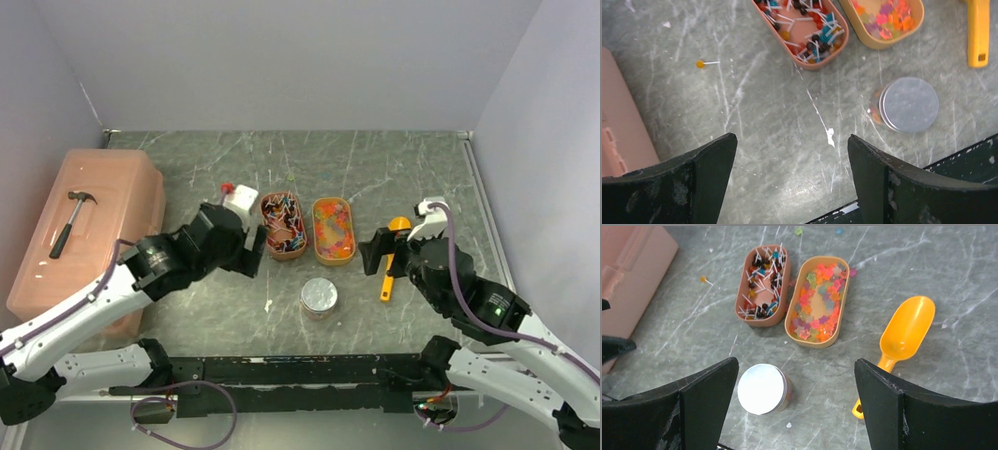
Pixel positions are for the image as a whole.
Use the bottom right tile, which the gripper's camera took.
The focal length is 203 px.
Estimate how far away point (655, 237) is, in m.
0.507
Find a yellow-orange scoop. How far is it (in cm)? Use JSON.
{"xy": [906, 331], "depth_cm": 34.9}
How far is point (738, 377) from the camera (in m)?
0.418
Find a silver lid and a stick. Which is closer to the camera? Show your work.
Silver lid: at (761, 388), depth ≈ 33.4 cm
Stick: at (702, 279), depth ≈ 52.1 cm
Compare the depths: 33.4 < 52.1
Closer: silver lid
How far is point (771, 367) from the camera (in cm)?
34.3
